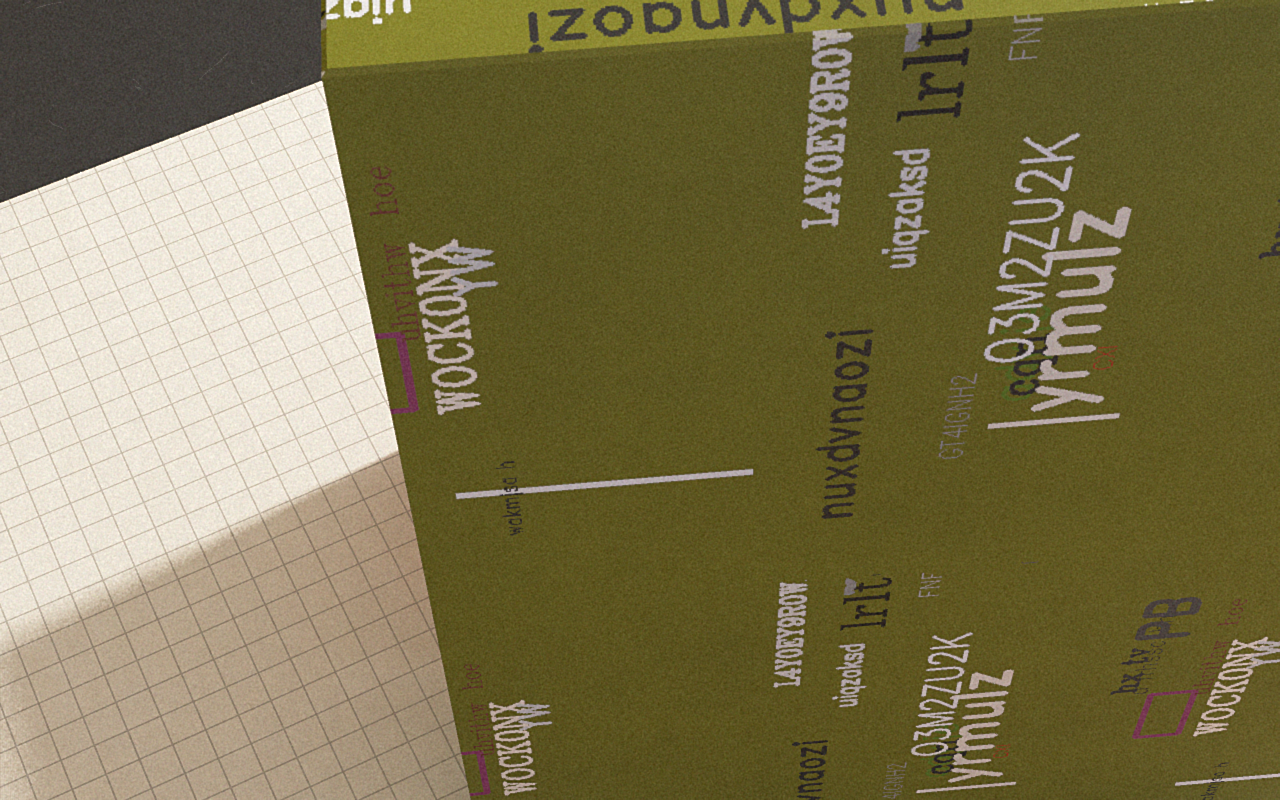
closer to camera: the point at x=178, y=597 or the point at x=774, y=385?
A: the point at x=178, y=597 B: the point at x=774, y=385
B

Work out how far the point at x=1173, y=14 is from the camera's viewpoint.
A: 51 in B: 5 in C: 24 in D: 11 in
D

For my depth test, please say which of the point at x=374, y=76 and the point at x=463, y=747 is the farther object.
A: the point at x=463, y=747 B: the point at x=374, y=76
A

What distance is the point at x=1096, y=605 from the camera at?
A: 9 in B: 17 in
B

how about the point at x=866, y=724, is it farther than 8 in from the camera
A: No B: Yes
B

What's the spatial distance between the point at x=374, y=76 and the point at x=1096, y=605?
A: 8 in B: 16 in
A

